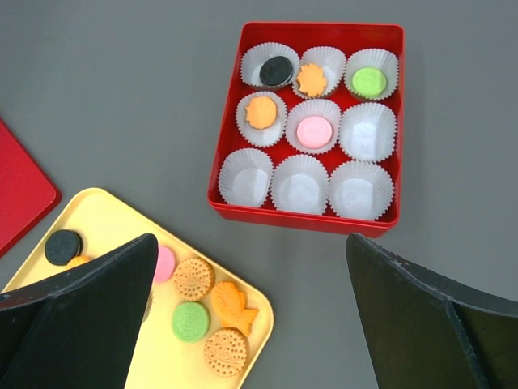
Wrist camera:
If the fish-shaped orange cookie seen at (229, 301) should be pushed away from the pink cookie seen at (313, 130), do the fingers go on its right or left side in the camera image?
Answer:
right
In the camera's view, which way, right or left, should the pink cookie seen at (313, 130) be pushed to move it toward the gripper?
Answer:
left
